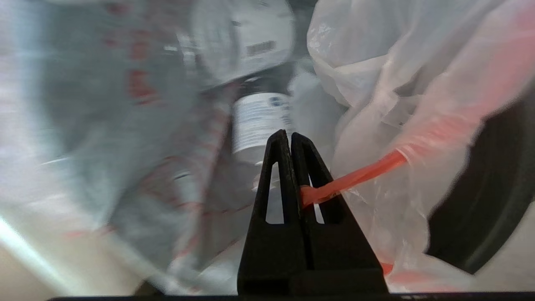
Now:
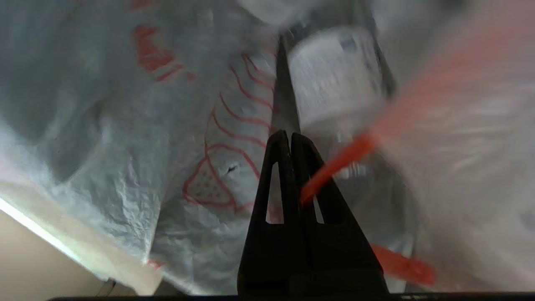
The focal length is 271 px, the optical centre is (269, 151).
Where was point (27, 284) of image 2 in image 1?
out of view
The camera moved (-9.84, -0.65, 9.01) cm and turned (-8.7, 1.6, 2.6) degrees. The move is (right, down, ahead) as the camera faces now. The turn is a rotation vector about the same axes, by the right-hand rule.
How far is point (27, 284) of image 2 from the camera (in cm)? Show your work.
Same point in image 1: out of view, so can't triangulate
Depth ≈ 77.2 cm
